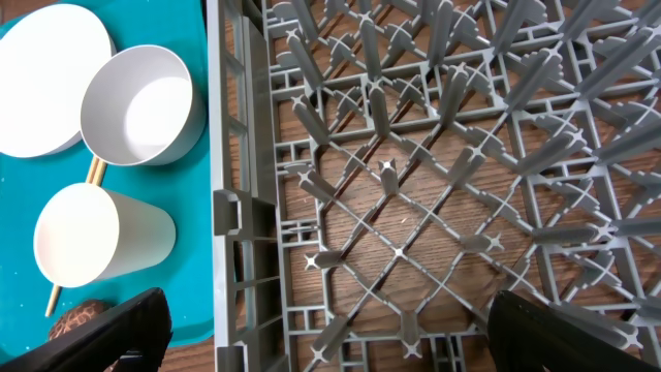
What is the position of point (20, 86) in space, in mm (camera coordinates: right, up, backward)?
(-375, 120, -405)

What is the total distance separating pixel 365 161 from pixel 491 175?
103mm

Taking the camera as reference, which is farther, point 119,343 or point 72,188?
point 72,188

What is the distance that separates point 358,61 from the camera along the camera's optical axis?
30.4 cm

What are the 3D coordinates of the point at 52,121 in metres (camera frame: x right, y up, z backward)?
(-0.322, 0.074, -0.388)

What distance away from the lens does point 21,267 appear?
1.184ft

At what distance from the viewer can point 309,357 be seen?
0.274m

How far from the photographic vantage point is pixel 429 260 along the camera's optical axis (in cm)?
26.8

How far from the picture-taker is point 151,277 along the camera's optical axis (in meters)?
0.325

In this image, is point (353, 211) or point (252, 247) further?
point (353, 211)

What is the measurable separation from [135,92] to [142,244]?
173 millimetres

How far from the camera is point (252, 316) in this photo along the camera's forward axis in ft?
0.768

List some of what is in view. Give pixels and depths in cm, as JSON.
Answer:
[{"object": "rack", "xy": [413, 186], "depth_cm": 28.1}, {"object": "cup", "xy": [93, 238], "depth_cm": 24.9}, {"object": "grey bowl", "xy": [139, 103], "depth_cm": 35.3}]

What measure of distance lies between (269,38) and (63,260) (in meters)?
0.257

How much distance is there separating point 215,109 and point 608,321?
264 mm

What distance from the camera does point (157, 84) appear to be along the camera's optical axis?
35.2cm

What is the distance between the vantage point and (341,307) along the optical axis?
0.903ft

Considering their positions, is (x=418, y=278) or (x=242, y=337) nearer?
(x=242, y=337)
